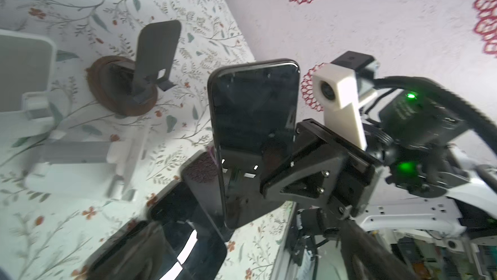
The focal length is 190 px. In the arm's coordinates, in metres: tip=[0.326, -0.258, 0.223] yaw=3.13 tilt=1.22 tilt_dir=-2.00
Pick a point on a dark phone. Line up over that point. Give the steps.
Dark phone: pixel (177, 210)
Where the gripper would land: (109, 246)
Error right in the picture ≈ 0.073 m
Error up in the picture ≈ 0.044 m
Picture right, in the arm's axes = (cos(yaw), sin(yaw)) = (cos(3.13), sin(3.13)) = (-1.000, 0.012)
Picture up, in the arm's axes = (-sin(yaw), cos(yaw)) = (-0.012, -1.000)
Move = error right · picture right + error up · picture up = 0.073 · (-1.000, 0.012) + 0.044 · (-0.012, -1.000) = (-0.074, -0.043) m
New position = tip + move = (0.326, -0.258) + (-0.074, -0.043) = (0.252, -0.301) m
Length of the move = √((-0.074)² + (-0.043)²) = 0.086 m
Lined up already (within 0.02 m)? 0.086 ≥ 0.02, so no
